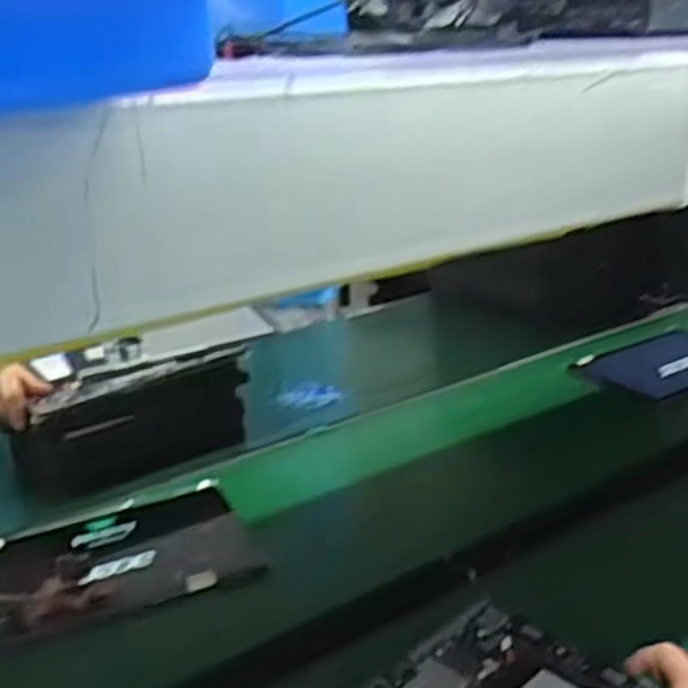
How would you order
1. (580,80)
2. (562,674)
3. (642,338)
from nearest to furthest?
(580,80) → (562,674) → (642,338)

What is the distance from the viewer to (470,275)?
59.37 inches

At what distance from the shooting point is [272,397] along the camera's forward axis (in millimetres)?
1196

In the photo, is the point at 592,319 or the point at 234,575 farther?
the point at 592,319

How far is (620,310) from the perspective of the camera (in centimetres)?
141.8

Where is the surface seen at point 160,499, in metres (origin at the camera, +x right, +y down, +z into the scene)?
(-0.196, 0.168, 0.945)

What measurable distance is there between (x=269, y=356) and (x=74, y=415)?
3.127 feet

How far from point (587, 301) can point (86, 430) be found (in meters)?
0.83

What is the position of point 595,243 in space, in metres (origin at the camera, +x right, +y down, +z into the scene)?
(0.400, -0.159, 1.385)

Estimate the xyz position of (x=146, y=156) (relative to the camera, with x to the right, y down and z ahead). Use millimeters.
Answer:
(-43, -41, 195)

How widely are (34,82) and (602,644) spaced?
101.3cm

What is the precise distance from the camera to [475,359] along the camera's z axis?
5.051 feet

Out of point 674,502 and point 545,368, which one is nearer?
point 674,502

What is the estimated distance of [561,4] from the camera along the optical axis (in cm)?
75.3

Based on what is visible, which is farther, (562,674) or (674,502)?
(674,502)

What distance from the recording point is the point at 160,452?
1.01m

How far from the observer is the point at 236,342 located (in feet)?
3.43

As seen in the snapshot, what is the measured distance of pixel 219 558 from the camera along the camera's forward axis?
0.82 m

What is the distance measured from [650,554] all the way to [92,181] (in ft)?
3.17

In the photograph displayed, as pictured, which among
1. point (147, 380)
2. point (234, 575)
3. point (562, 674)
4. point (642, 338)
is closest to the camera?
point (562, 674)

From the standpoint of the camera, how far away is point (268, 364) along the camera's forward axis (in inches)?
75.35

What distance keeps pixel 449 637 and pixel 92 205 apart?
57.2cm

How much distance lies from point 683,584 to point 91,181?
97.1cm
